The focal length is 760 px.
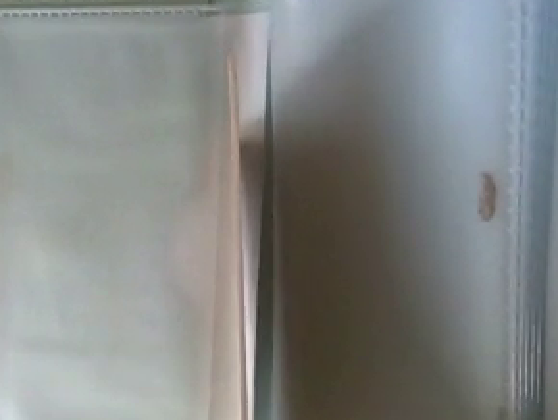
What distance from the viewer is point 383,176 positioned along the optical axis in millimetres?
99

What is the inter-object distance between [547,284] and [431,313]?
18mm

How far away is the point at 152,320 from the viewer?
0.12 m

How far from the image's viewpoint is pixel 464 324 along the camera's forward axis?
8.8 centimetres

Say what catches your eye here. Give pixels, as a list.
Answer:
- orange card [243, 357]

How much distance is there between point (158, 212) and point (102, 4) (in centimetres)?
3.3

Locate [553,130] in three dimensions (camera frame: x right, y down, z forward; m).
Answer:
(0.027, -0.008, 0.077)

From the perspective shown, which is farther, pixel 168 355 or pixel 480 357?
pixel 168 355

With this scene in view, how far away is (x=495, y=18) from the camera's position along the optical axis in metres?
0.08

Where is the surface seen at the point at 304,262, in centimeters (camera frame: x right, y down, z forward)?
(0.4, 0.8, 11.7)

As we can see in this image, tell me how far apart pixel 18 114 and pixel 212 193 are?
1.40 inches

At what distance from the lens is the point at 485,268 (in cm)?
8.4

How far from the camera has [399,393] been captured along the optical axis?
99 millimetres

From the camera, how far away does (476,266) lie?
0.09 meters

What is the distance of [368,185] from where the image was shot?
0.336 ft

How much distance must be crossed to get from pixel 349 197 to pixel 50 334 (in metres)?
0.06
